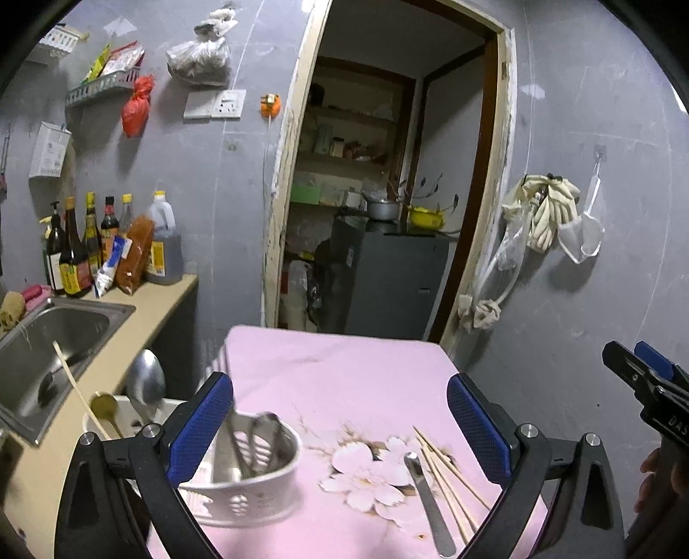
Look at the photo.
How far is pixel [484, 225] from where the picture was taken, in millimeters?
Roughly 840mm from the viewpoint.

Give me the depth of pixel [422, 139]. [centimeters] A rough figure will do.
The camera is 159cm from pixel [422, 139].

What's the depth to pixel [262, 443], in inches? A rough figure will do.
I'd estimate 8in.

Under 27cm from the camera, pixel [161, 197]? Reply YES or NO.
NO

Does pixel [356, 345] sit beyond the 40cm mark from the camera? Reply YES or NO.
YES

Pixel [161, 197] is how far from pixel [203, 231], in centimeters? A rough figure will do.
Approximately 17cm.

